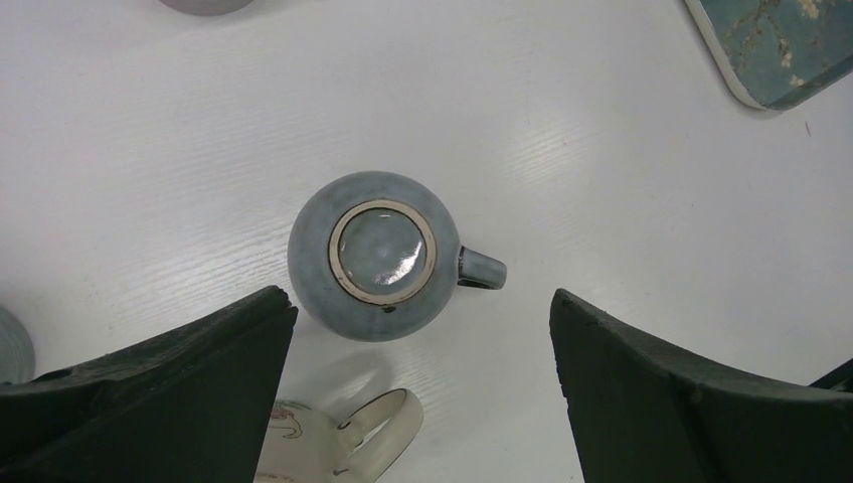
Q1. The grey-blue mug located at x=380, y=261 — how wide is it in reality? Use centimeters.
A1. 8.9 cm wide.

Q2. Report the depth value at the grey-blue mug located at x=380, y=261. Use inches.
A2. Roughly 8.6 in from the viewpoint.

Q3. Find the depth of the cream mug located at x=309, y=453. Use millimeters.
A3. Roughly 205 mm.

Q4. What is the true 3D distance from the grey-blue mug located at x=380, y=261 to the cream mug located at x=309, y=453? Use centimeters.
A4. About 9.7 cm, straight-line.

